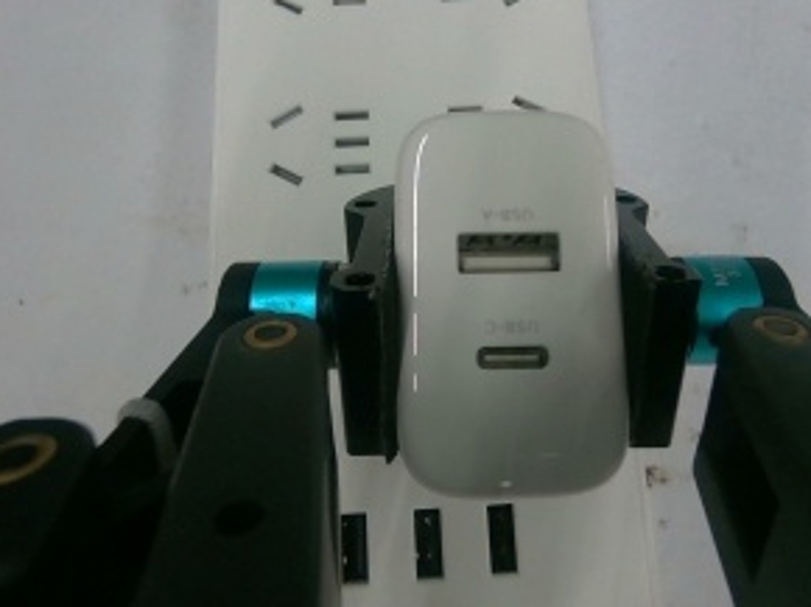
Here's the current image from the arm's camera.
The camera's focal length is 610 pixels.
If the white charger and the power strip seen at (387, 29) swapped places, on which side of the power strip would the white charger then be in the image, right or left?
left

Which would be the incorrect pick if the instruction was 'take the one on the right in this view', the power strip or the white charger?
the power strip

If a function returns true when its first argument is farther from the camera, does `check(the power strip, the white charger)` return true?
yes

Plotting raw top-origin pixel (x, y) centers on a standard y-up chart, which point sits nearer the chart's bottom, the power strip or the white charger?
the power strip

